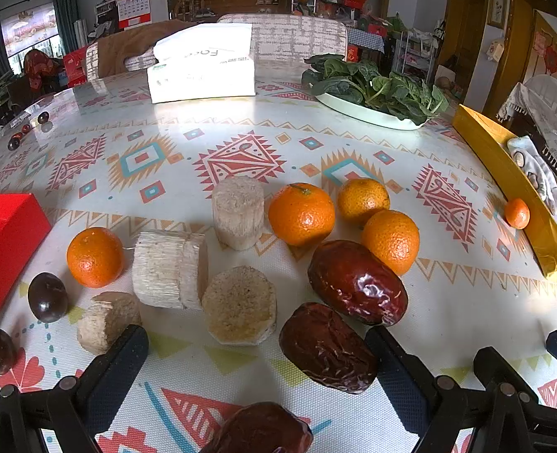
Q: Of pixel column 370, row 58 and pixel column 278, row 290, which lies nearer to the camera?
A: pixel column 278, row 290
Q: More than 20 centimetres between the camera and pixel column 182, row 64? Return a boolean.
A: true
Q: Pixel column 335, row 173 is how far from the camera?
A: about 19.7 centimetres
